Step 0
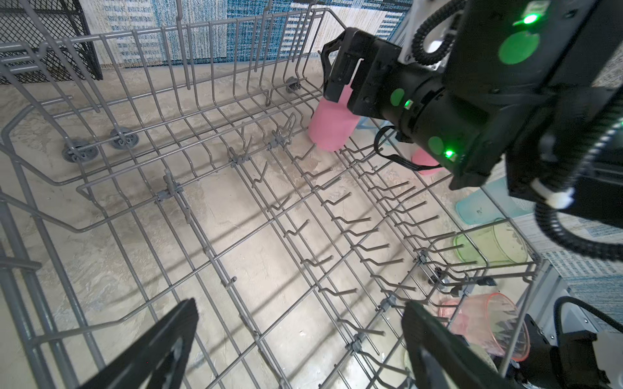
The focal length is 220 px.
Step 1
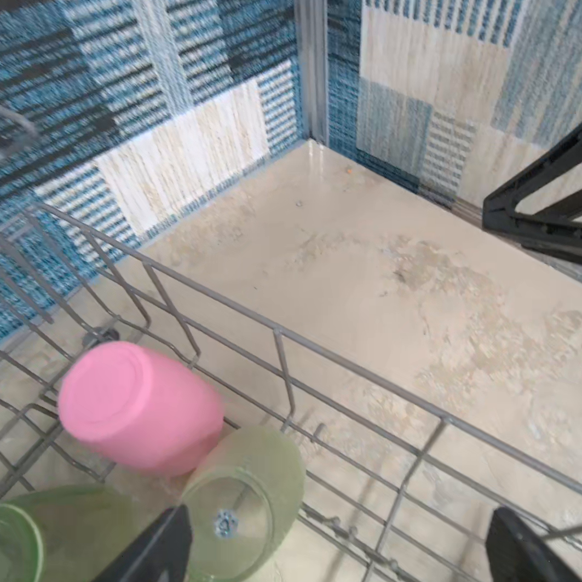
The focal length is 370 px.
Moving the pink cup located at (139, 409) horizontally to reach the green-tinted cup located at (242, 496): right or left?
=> right
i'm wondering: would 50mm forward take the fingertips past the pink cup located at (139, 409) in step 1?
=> nope
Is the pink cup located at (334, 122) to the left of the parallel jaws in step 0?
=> nope
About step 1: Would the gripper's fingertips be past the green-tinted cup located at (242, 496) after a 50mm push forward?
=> nope
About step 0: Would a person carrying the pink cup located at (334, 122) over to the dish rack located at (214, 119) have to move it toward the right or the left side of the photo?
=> left
